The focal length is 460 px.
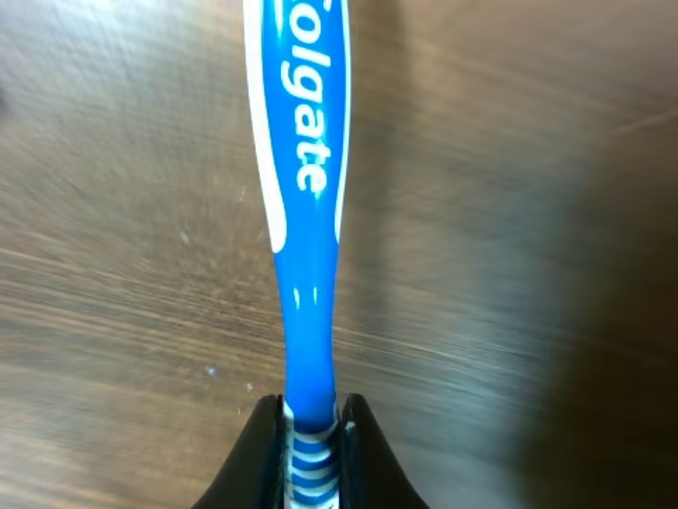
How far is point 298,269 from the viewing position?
0.250 ft

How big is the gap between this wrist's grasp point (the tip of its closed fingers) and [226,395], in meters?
0.045

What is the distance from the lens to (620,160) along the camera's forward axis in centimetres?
10.6

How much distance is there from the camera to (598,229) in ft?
0.371

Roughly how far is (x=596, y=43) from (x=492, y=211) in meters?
0.040

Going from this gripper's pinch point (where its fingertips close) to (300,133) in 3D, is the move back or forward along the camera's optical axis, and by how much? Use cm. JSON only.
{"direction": "back", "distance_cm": 2.7}

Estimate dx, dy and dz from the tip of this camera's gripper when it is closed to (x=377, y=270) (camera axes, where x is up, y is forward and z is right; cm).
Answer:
(3.0, 2.1, 1.5)

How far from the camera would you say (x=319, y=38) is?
0.064m

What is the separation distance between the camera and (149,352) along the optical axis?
12.3cm

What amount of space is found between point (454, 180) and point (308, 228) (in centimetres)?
4.8

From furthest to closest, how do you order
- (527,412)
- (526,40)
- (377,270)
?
(527,412), (377,270), (526,40)

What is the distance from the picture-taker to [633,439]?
142 mm

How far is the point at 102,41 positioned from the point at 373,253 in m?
0.075

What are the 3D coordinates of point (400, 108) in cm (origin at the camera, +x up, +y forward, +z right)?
(3.2, 10.0, 1.3)

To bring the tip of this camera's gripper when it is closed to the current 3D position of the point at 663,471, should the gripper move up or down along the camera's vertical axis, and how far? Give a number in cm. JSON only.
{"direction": "down", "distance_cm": 3.4}

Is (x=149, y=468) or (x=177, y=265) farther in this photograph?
(x=149, y=468)

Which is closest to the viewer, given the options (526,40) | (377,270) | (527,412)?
(526,40)

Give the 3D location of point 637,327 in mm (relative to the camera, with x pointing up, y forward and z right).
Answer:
(-19, 125, 79)

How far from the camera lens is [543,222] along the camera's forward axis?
112 mm

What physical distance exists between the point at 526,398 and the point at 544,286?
0.119 feet

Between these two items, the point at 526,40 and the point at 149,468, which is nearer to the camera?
the point at 526,40

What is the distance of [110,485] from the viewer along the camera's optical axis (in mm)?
144

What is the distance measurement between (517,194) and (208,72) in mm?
74

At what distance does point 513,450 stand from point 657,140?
9.5cm

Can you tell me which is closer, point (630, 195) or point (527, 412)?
point (630, 195)

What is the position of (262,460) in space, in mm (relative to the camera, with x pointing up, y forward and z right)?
(-30, 66, -11)

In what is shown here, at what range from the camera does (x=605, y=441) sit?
0.465ft
